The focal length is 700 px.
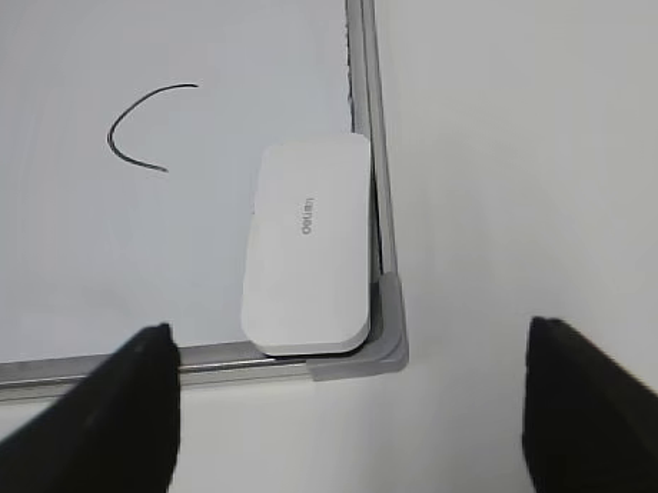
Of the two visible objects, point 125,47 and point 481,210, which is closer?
point 481,210

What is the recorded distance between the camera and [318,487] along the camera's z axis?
0.982 feet

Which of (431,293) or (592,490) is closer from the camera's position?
(592,490)

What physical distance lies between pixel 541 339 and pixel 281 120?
0.331 metres

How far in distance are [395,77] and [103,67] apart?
193 mm

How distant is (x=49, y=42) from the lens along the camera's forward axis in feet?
1.608

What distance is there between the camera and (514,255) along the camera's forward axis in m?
0.349

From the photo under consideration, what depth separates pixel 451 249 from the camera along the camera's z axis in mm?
356

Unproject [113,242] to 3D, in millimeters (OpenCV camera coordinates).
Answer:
(-116, -2, 385)

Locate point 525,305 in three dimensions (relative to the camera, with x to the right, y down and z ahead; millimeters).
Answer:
(94, 28, 333)

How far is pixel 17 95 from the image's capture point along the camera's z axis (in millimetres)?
462

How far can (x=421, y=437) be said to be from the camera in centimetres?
30.5

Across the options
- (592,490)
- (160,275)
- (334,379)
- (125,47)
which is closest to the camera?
(592,490)

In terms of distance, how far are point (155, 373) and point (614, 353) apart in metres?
0.259

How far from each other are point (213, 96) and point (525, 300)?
0.230 metres

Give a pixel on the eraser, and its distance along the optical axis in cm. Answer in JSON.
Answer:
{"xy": [309, 245], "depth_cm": 33.3}

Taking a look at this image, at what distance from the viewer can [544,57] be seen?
1.390 ft

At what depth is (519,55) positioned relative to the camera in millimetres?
428
